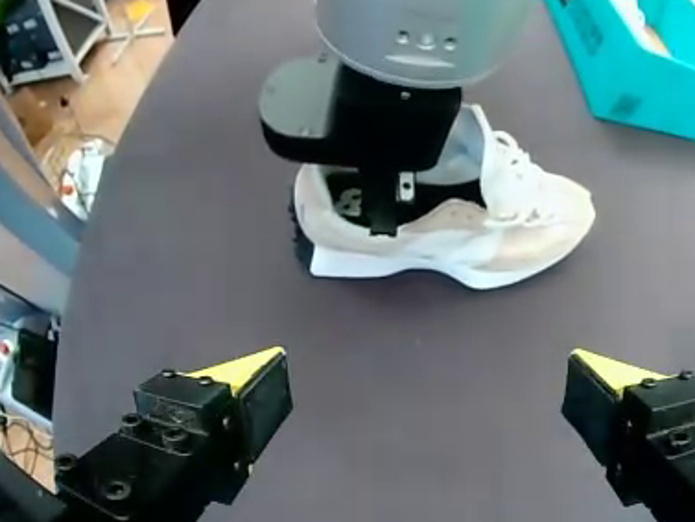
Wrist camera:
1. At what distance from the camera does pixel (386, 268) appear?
Maybe 35 cm.
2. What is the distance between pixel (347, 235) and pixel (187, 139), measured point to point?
Around 27 cm, point to point.
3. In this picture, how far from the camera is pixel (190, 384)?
I'd estimate 8 cm.
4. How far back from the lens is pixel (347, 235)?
I'd estimate 30 cm.
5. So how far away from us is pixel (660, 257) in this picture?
I'd say 36 cm.
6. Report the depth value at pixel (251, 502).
I'd say 29 cm.
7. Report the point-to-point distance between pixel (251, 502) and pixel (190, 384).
About 28 cm.
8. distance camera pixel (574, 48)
That's 47 cm.
